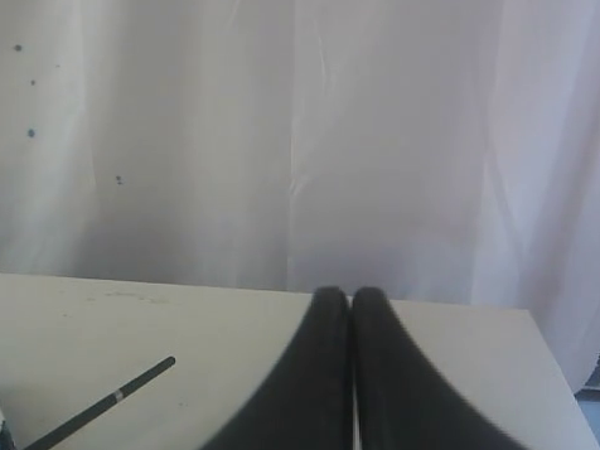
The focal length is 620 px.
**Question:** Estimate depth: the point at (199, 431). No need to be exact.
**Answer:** 57 cm

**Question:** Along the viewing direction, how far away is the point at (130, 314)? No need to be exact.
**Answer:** 71 cm

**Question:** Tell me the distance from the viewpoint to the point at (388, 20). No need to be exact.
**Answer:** 69 cm

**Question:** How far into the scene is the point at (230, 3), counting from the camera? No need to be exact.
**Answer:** 69 cm

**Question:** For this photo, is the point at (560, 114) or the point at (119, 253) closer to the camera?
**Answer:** the point at (560, 114)

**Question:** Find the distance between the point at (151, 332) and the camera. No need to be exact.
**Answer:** 68 cm

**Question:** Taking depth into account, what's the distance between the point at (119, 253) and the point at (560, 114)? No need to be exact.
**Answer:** 59 cm

